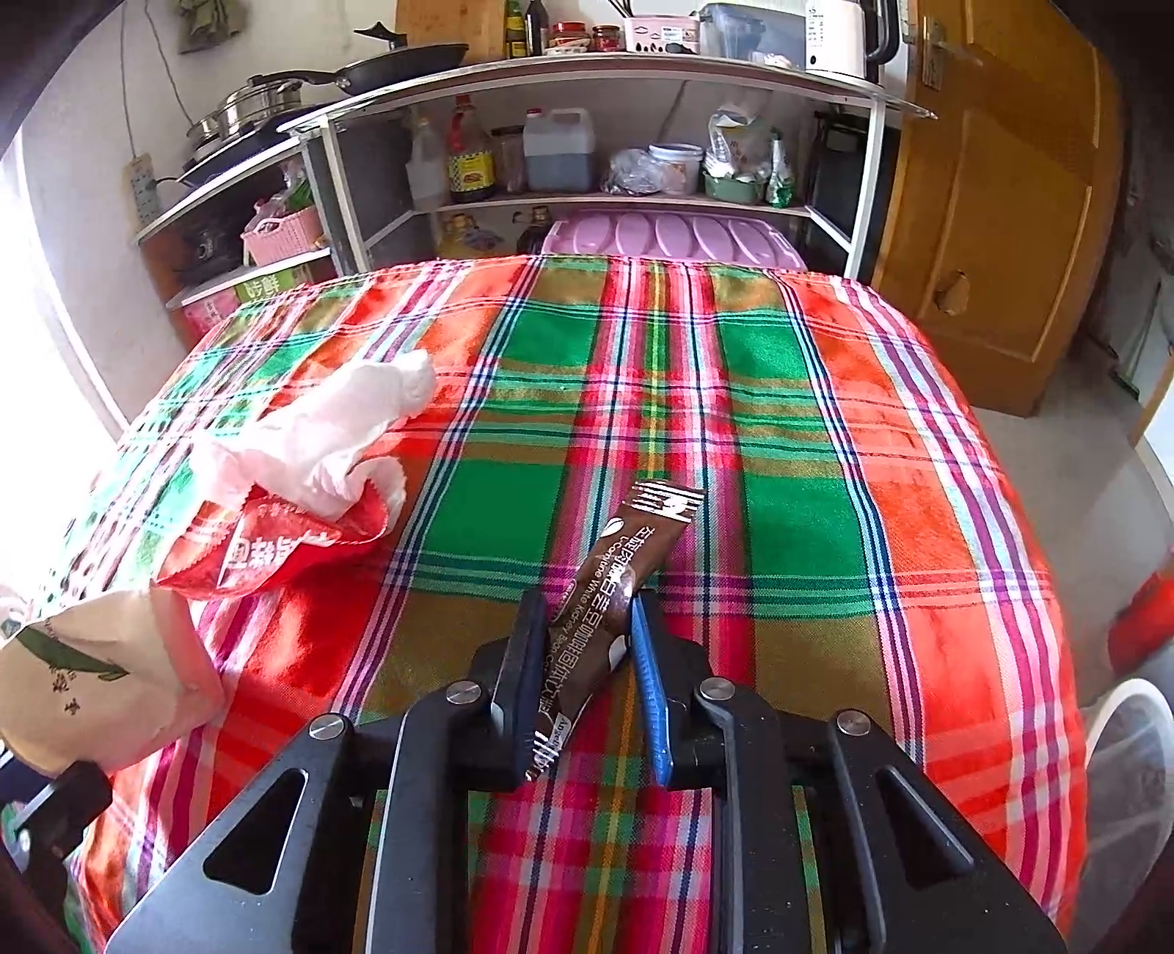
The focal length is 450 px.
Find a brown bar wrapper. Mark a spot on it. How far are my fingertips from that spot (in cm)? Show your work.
Where the fingertips would meet: pixel (587, 618), depth ≈ 12.9 cm
Brown bar wrapper: pixel (588, 627), depth ≈ 11.6 cm
Forward = object depth − fingertip depth = 11.6 − 12.9 = -1.3 cm
Right of the fingertips ≈ 0.0 cm
Down from the fingertips ≈ -0.1 cm
Total distance = √(forward² + right² + down²) = √((-1.3)² + 0.0² + (-0.1)²) = 1.3 cm
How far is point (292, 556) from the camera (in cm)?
12.7
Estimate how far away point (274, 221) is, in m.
0.653
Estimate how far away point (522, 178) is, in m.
0.889
